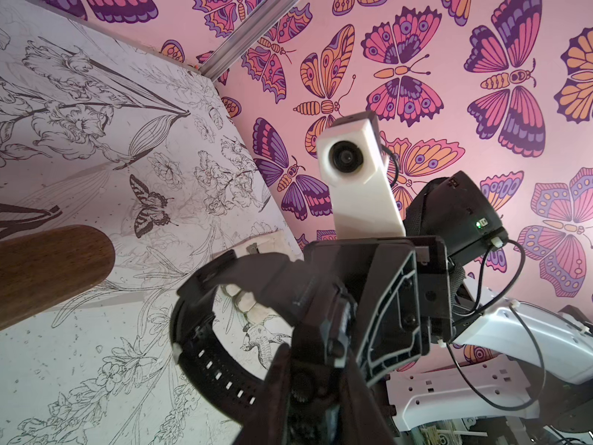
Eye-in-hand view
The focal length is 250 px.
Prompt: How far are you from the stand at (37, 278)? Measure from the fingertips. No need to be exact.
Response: 20 cm

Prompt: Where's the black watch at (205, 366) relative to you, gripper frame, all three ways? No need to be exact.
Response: left by 5 cm / down by 2 cm / forward by 1 cm

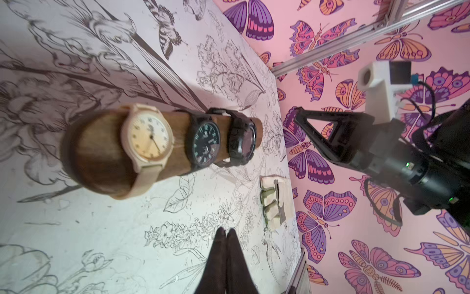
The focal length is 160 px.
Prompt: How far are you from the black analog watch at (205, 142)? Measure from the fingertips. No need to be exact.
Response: 8 cm

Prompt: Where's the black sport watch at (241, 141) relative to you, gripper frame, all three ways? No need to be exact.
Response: right by 2 cm / up by 1 cm / forward by 11 cm

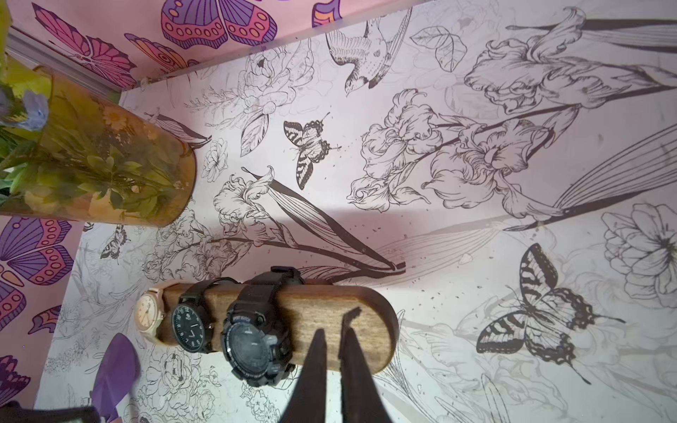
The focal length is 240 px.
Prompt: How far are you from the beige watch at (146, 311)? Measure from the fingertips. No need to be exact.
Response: 22 cm

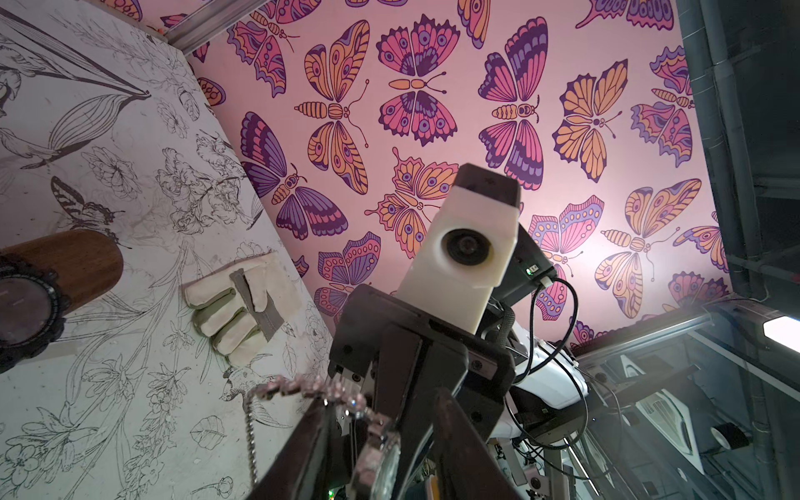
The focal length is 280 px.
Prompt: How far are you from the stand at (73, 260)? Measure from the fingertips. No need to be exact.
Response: 25 cm

